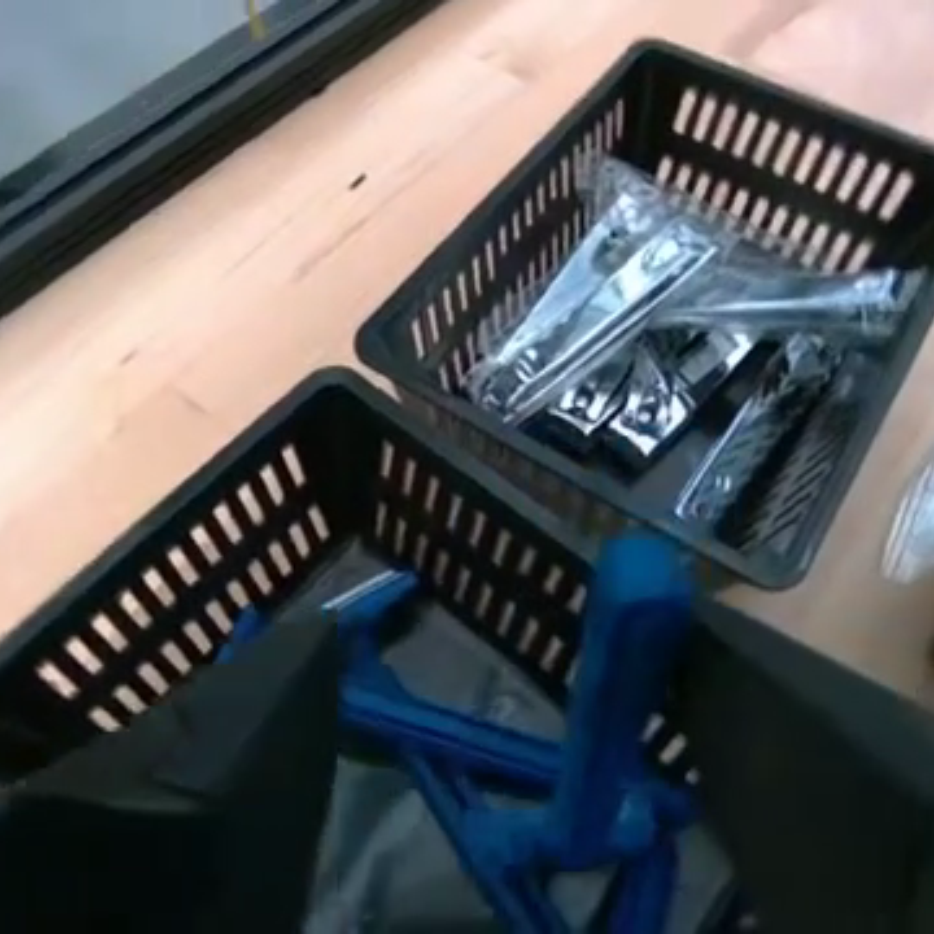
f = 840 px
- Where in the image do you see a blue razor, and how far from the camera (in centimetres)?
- (631,660), 9.7 cm
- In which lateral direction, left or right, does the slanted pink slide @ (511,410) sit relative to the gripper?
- Slanted pink slide not found
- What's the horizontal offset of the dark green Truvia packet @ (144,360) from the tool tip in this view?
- Not visible
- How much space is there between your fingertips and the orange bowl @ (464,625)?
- Orange bowl not visible
